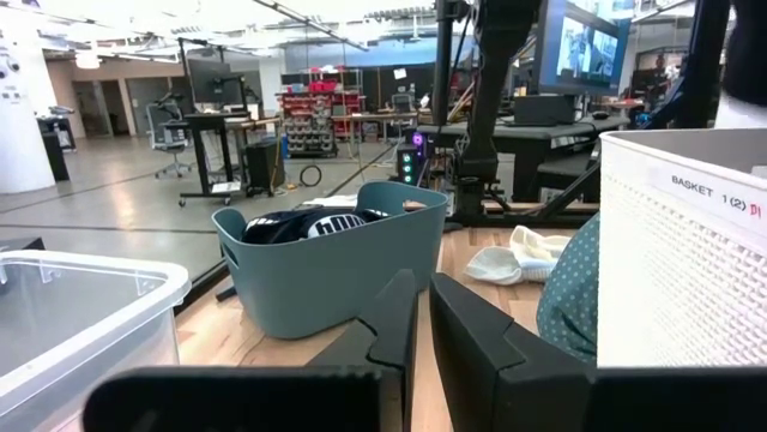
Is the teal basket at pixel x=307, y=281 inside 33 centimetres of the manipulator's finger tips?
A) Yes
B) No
A
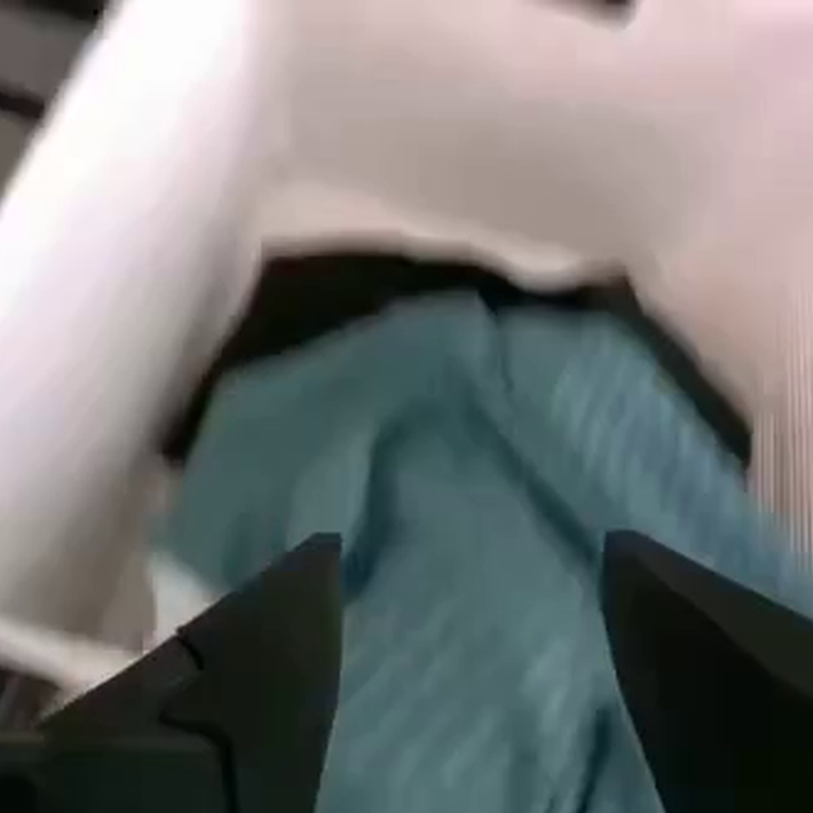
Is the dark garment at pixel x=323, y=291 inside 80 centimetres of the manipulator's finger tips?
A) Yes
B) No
A
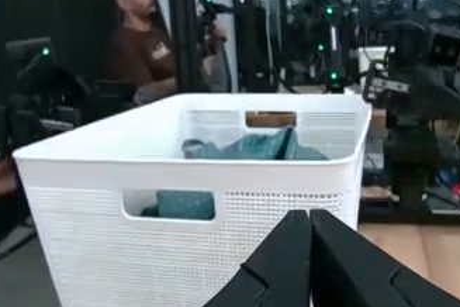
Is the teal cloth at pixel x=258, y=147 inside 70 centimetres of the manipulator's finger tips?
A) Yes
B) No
A
